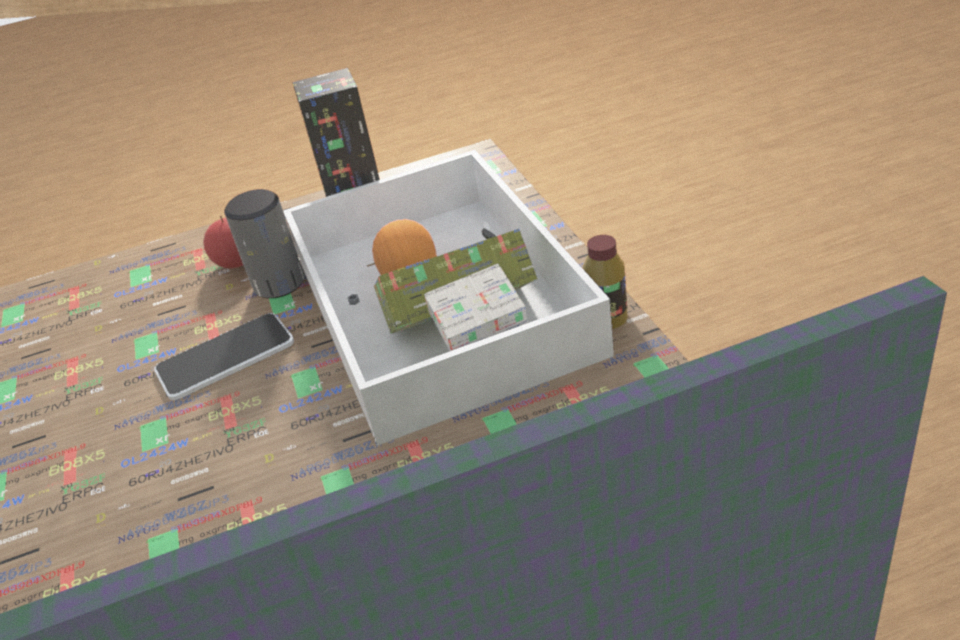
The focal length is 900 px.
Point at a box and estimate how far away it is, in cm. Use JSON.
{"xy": [476, 308], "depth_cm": 90.6}
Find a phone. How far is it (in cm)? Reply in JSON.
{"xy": [222, 356], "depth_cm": 102.8}
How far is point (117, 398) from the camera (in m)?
1.009
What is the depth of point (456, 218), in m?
1.198
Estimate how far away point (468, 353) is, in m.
0.868
